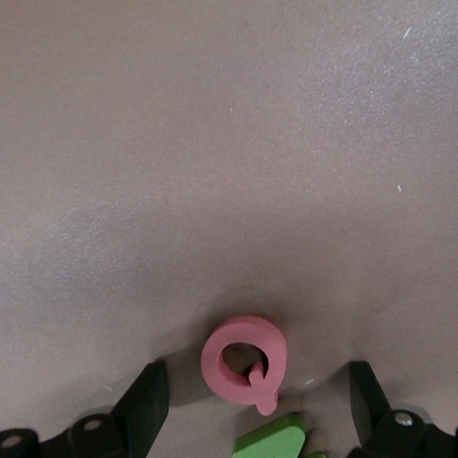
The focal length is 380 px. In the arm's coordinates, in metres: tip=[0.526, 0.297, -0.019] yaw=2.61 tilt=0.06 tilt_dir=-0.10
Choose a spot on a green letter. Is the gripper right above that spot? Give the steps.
Green letter: pixel (273, 445)
Going straight down, the gripper lands at: (258, 374)
Error right in the picture ≈ 0.008 m
Error up in the picture ≈ -0.019 m
Picture right, in the arm's axes = (cos(yaw), sin(yaw)) = (cos(2.61), sin(2.61)) = (-0.862, 0.507)
Picture up, in the arm's axes = (-sin(yaw), cos(yaw)) = (-0.507, -0.862)
Move = error right * picture right + error up * picture up = 0.008 * (-0.862, 0.507) + (-0.019) * (-0.507, -0.862) = (0.003, 0.020) m
New position = tip + move = (0.526, 0.297) + (0.003, 0.020) = (0.529, 0.317) m
Length of the move = sqrt(0.003^2 + 0.020^2) = 0.02022 m
Lined up (within 0.02 m)? 0.02022 >= 0.02, so no
